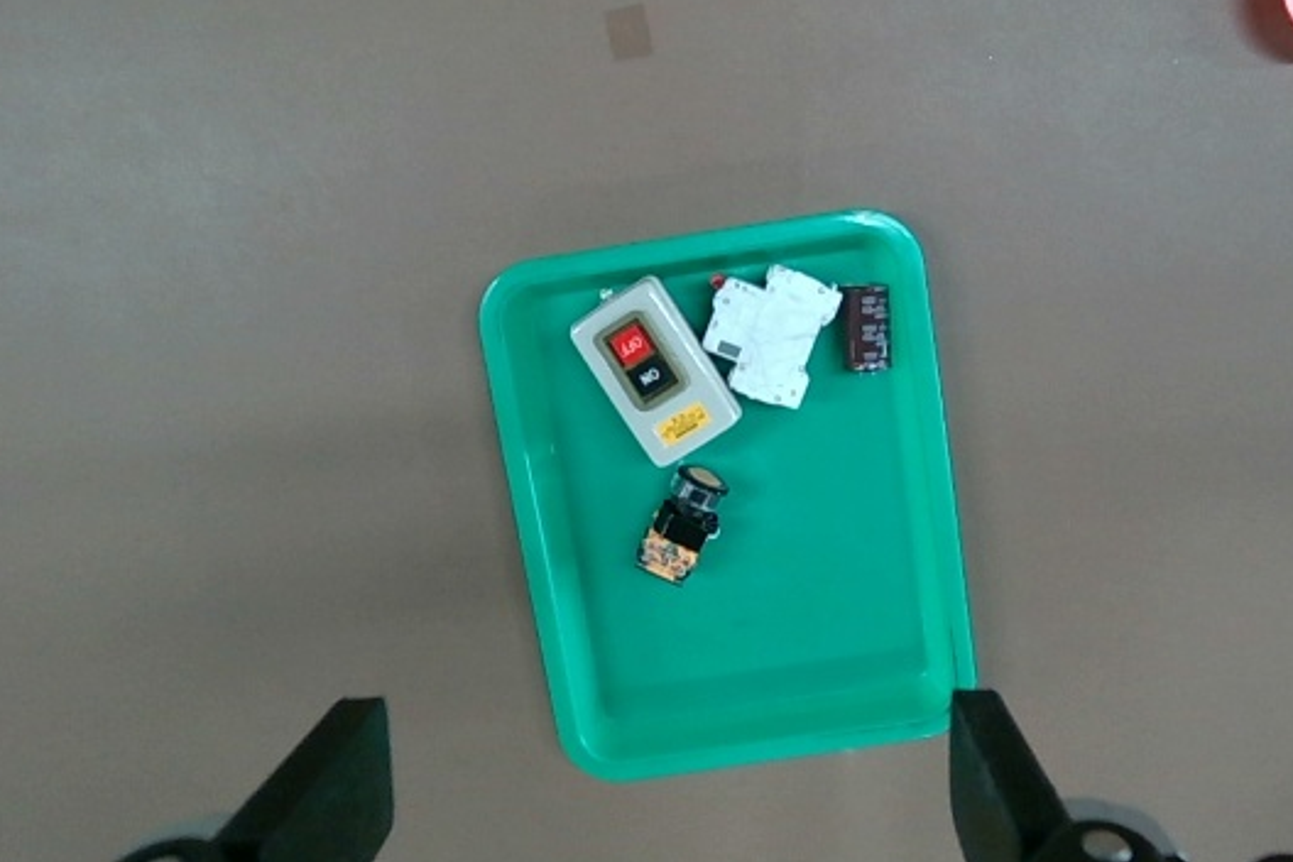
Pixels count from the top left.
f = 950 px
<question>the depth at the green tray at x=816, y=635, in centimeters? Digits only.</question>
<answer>61.2</answer>
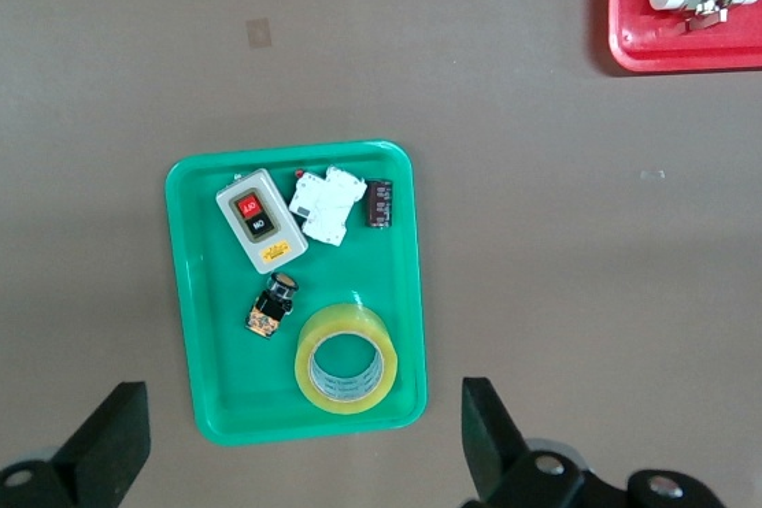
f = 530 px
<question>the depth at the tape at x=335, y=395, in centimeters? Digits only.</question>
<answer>58.6</answer>
